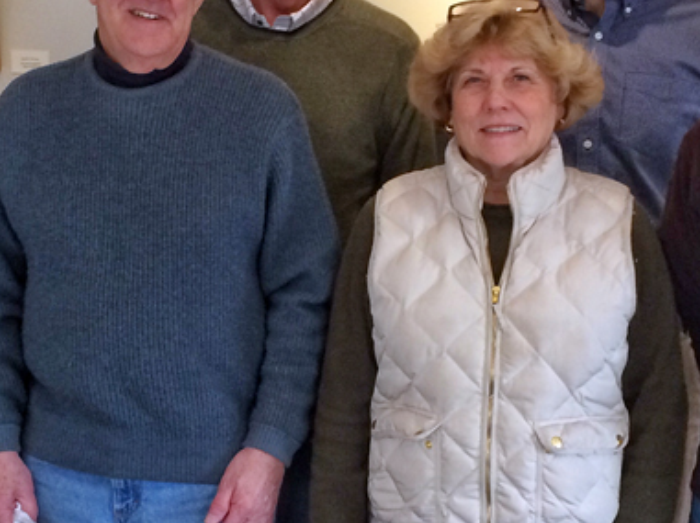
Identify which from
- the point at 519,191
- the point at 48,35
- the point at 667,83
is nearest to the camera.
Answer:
the point at 519,191

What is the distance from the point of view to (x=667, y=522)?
1567mm

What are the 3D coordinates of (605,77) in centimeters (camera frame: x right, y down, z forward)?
(47, -34, 196)

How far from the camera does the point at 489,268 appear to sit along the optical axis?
5.06ft

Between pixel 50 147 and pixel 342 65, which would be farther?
pixel 342 65

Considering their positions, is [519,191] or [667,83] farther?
[667,83]

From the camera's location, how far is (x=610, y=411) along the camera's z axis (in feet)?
5.08

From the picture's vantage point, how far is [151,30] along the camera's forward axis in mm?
1582

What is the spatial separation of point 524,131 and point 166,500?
2.49ft

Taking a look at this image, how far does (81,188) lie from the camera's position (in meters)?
1.59

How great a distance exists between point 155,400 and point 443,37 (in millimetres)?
688

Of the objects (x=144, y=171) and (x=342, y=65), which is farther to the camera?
(x=342, y=65)

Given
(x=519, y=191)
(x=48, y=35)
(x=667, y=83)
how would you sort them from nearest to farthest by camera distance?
1. (x=519, y=191)
2. (x=667, y=83)
3. (x=48, y=35)

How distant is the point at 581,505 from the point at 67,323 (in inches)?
30.9

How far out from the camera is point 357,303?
1633 millimetres

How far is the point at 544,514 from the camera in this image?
1.52 m

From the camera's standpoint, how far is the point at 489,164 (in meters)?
1.59

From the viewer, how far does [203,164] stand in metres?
1.59

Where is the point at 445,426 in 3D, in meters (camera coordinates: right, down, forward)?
(0.13, 0.23, 1.53)

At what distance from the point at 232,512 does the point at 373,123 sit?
29.7 inches

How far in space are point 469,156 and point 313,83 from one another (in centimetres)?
47

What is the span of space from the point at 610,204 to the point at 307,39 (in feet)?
2.39

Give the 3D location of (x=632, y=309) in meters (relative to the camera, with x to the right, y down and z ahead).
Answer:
(0.40, 0.07, 1.54)
